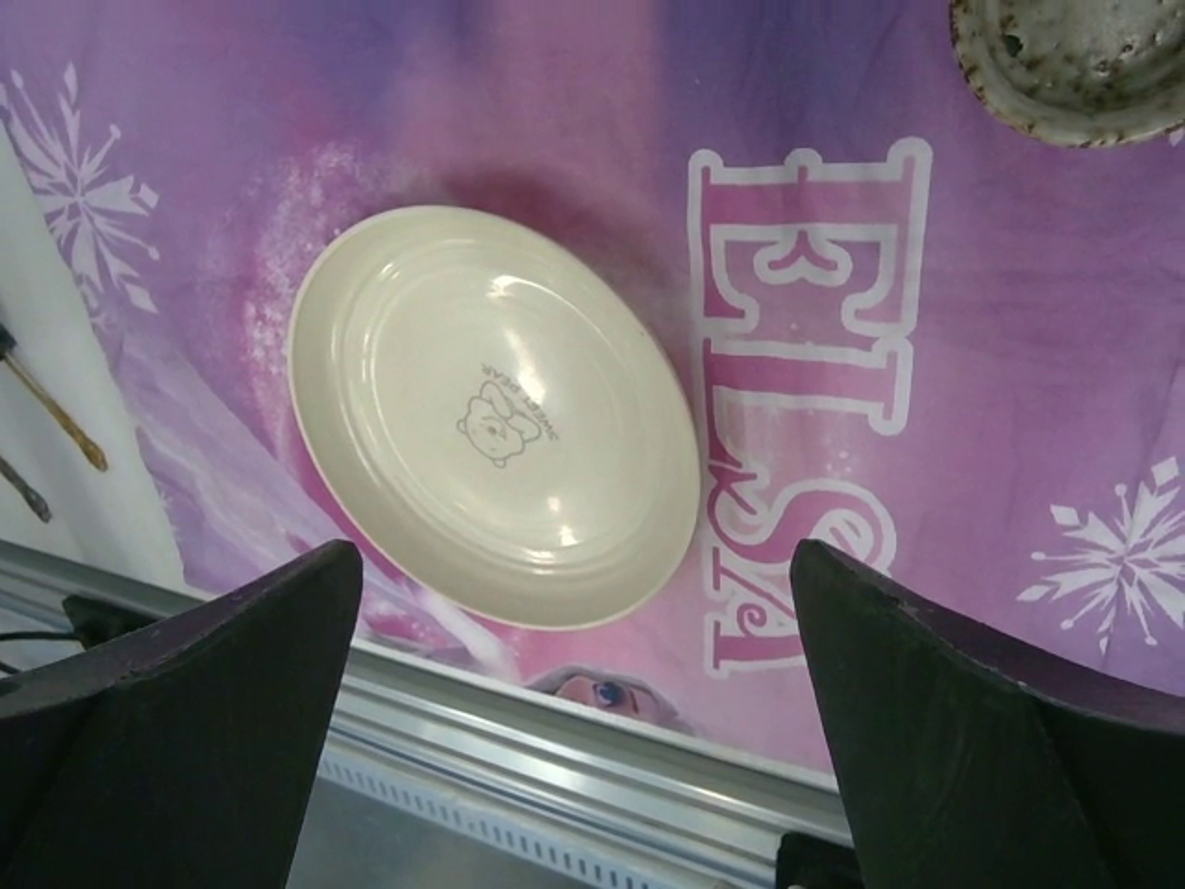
I'd like to know the width of the plate at 495,417. Use cm. Roughly is fine.
Measured across, the plate at 495,417 comes to 19 cm.
Work out how far the plate at 495,417 is from the camera's viewpoint. Use cm. Roughly is fine.
Seen from the camera, the plate at 495,417 lies at a depth of 32 cm.
What's the depth to the round whitish speckled dish at 1076,73, in cm? Roughly is fine.
Measured from the camera, the round whitish speckled dish at 1076,73 is 19 cm away.
